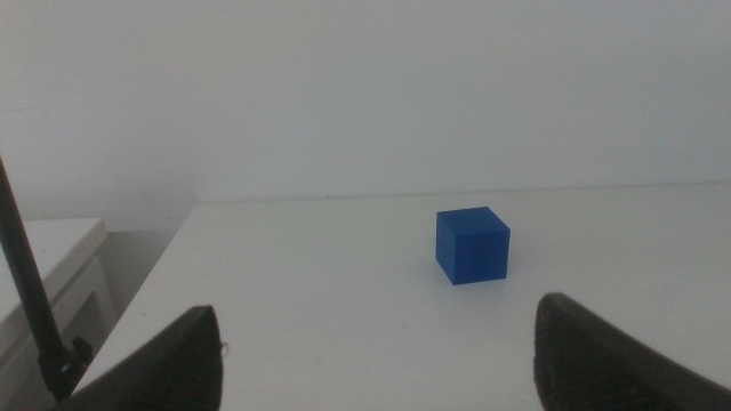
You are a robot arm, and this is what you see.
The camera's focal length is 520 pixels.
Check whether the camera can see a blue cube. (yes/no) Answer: Yes.
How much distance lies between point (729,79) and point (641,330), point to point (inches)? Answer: Around 14.8 inches.
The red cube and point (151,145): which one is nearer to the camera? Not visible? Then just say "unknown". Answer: unknown
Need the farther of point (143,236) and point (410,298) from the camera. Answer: Point (143,236).
